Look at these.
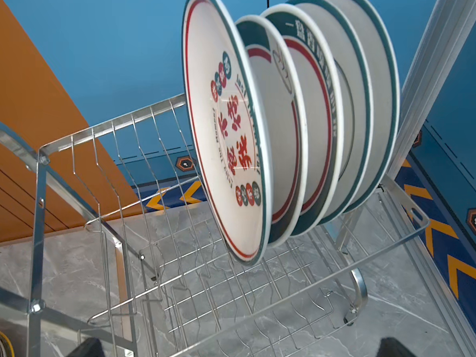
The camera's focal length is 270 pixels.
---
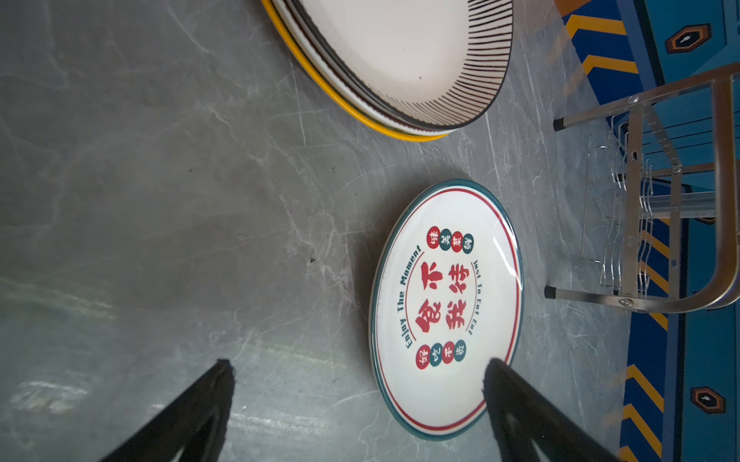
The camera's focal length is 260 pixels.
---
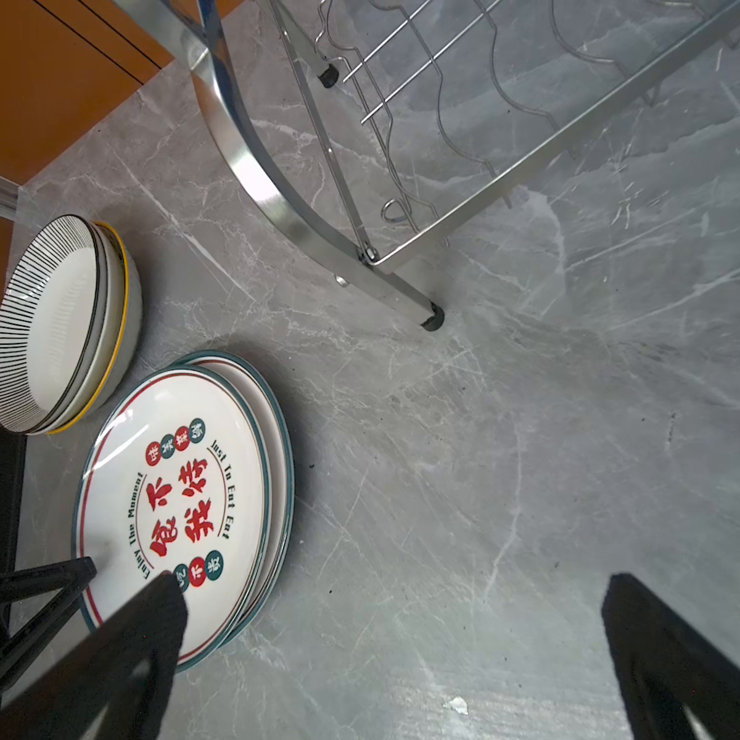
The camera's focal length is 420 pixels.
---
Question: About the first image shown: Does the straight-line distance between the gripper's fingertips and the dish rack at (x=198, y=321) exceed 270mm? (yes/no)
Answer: Yes.

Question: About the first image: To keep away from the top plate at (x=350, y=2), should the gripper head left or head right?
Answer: Left.

